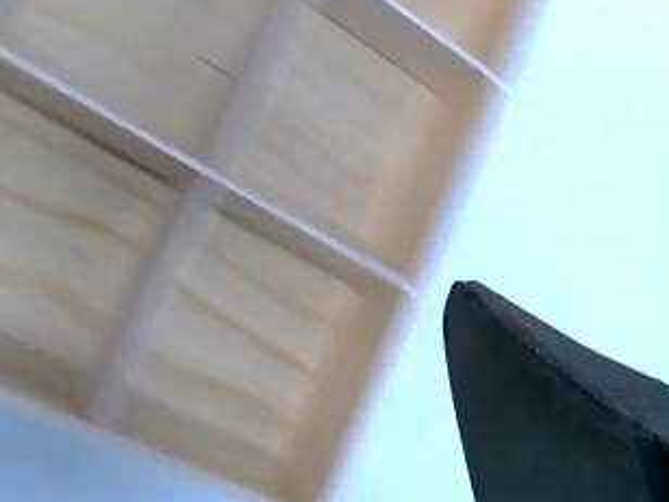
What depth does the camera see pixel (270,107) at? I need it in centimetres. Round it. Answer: 40
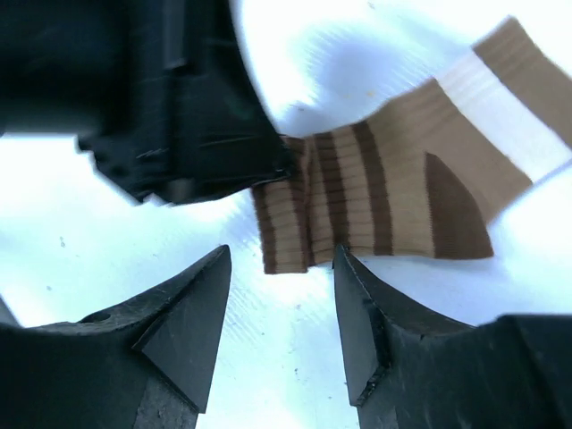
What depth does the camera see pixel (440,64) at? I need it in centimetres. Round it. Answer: 19
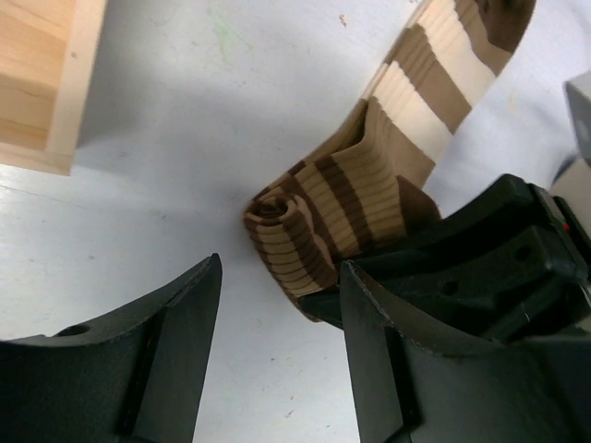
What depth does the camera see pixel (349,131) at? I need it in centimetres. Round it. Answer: 20
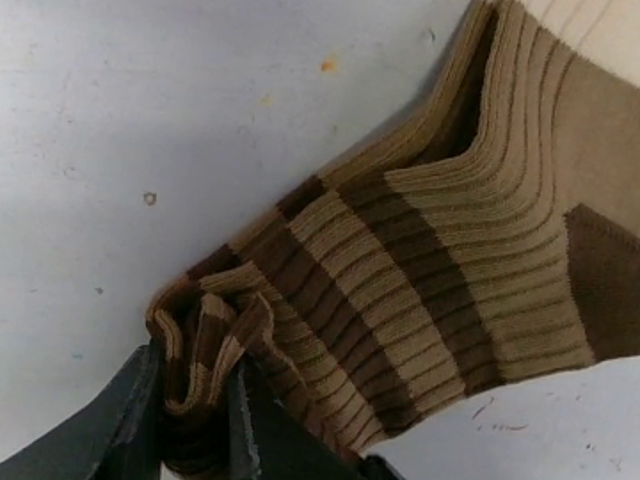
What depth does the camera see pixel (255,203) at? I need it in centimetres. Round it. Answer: 15
